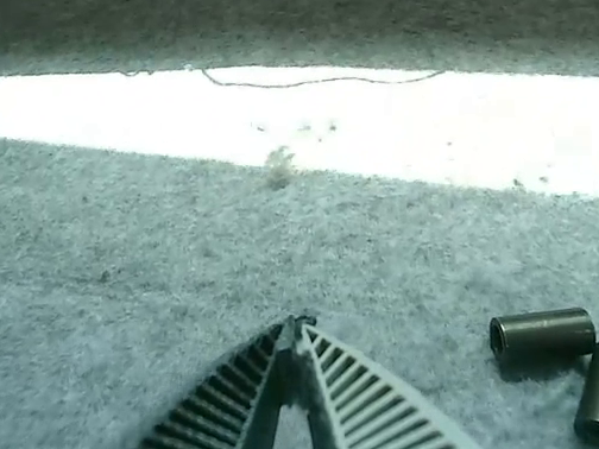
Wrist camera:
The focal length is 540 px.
Of the spot at pixel column 490, row 195 and the spot at pixel column 541, row 304, the one nearer the lens is the spot at pixel column 541, row 304.
Of the spot at pixel column 226, row 56 and the spot at pixel column 525, row 97, the one nearer the lens is the spot at pixel column 525, row 97.
Of the spot at pixel column 480, row 270 and the spot at pixel column 550, row 174, the one nearer the lens is the spot at pixel column 480, row 270.
